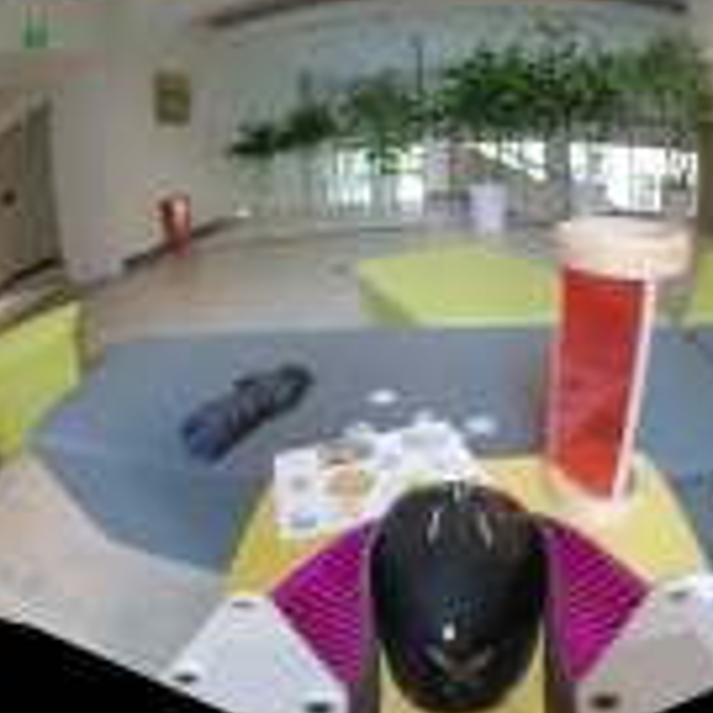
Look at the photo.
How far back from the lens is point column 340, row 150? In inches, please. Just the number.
230.7
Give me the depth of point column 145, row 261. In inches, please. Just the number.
187.2
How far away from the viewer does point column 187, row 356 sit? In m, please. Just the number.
0.969
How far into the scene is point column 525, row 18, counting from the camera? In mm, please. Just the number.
4777
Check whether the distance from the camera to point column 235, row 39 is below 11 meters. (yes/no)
Yes
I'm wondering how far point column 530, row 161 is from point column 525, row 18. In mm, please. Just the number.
2710
